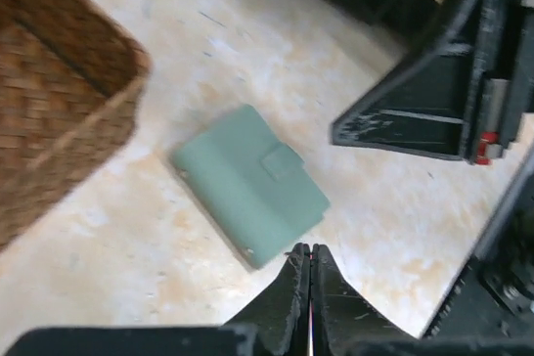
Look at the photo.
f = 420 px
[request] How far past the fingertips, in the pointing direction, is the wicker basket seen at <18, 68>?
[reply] ~16.6 cm
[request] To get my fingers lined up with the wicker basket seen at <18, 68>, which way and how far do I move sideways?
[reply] 19.6 cm left
